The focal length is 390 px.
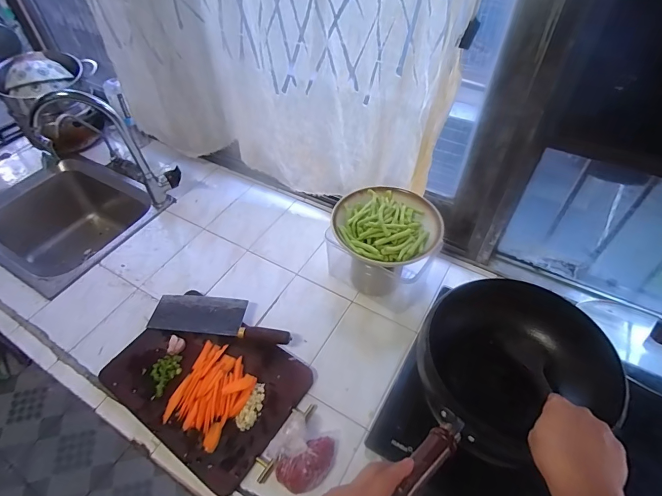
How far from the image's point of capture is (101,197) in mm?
1310

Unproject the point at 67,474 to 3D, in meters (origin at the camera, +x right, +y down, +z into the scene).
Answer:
(-0.872, 0.749, 1.237)

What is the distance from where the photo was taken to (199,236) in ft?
3.207

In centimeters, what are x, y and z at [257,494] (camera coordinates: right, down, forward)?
(-12.0, 39.7, 61.7)

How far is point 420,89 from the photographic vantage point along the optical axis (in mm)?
725

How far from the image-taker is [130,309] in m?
0.833

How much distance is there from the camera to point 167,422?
2.164 feet

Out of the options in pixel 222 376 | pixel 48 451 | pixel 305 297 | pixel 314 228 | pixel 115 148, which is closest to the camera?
pixel 222 376

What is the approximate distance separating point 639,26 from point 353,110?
456mm

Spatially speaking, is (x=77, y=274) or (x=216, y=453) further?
(x=77, y=274)

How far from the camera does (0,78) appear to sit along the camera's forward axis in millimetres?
1076

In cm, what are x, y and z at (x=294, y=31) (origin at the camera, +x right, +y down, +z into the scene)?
(-7.1, -40.6, 71.9)

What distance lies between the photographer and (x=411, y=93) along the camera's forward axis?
2.388 ft

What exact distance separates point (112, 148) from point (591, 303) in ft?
4.196

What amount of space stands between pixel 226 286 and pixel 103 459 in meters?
0.897

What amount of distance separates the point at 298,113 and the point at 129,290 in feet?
1.811

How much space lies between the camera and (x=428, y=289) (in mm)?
870

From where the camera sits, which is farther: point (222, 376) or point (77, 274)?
point (77, 274)

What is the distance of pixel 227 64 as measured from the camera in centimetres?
85.6

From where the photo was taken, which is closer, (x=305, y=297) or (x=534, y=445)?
(x=534, y=445)

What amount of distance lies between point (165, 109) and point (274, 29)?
449 mm

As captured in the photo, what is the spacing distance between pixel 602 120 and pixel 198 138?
914 millimetres

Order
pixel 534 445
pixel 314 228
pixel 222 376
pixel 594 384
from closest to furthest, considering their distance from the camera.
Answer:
pixel 534 445 < pixel 594 384 < pixel 222 376 < pixel 314 228
